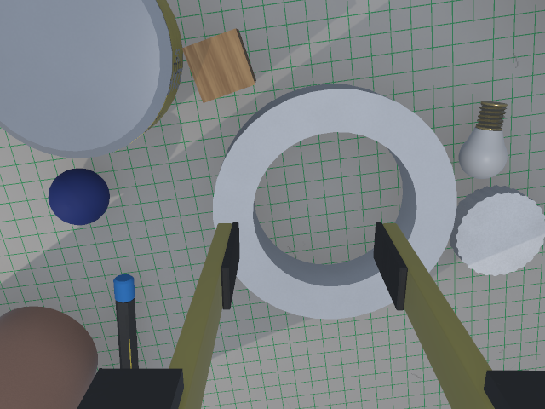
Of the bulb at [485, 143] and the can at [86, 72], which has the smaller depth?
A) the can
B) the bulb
A

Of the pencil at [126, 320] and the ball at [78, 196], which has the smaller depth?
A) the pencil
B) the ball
B

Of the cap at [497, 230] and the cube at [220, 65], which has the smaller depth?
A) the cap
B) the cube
B

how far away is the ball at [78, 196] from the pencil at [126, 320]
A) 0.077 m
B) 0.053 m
A

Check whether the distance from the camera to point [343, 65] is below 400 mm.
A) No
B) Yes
B

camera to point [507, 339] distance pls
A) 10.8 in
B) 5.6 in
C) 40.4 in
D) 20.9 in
A

